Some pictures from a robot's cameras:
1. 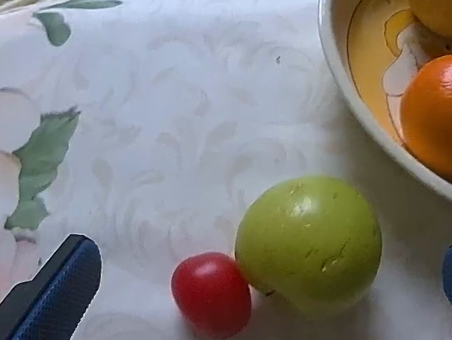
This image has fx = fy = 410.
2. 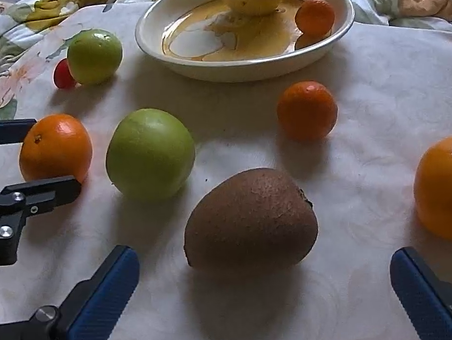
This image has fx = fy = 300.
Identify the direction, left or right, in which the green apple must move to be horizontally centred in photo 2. Right
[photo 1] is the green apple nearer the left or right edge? Right
